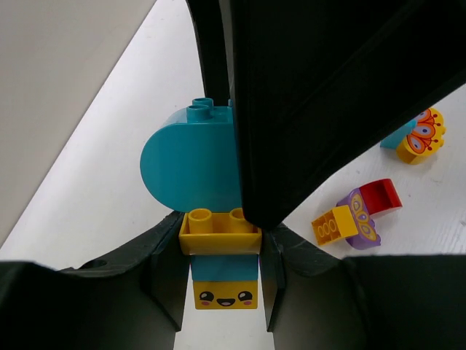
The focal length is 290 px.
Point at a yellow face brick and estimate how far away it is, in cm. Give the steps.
Pixel: (212, 295)
Edges: (194, 295), (257, 295)
Span in the image = 257 - 194 = 63 px
Actual span ≈ 3.0 cm
Distance = focal length * actual span / span in the image = 290 * 3.0 / 63 = 13.8 cm
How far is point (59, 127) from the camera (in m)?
0.475
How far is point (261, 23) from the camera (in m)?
0.067
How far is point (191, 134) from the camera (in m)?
0.110
